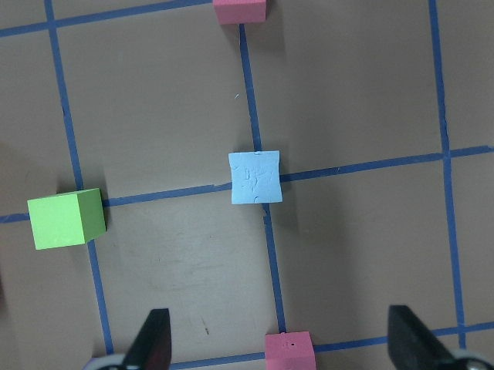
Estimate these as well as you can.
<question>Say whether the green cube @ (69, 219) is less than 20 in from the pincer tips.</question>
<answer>yes</answer>
